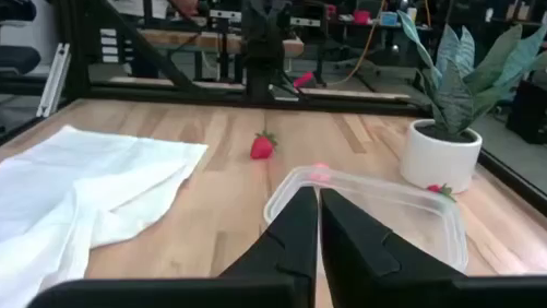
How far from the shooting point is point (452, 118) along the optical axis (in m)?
0.455

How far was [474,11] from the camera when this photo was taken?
4367 mm

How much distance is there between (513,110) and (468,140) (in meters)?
3.777

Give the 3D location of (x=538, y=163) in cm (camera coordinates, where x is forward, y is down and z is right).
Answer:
(292.3, 8.0, 228.5)

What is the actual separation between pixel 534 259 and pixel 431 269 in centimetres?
39.7

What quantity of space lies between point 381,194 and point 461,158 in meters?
0.153

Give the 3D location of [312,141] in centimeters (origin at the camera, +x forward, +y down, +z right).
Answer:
(60.8, -2.2, 6.8)

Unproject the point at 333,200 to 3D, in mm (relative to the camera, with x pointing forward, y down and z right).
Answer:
(95, 12, 16)

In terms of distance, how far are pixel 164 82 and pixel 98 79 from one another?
13.5 centimetres

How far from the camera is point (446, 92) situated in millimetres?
436

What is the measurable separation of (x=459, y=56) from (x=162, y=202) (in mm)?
423

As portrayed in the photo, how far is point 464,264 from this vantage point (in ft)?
0.880

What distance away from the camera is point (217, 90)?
30.82 inches

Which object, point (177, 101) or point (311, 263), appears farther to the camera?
point (177, 101)

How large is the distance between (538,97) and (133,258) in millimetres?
3951

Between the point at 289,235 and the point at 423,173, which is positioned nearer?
the point at 289,235

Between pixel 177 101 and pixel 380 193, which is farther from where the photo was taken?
pixel 177 101

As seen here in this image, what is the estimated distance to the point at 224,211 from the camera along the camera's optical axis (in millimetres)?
406

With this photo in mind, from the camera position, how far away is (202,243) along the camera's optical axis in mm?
356

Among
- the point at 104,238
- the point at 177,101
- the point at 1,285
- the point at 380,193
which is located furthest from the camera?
the point at 177,101

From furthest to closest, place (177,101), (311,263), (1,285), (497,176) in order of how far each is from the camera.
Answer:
(177,101)
(497,176)
(1,285)
(311,263)

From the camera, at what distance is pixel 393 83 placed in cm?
489.0

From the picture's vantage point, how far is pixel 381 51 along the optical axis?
5089mm
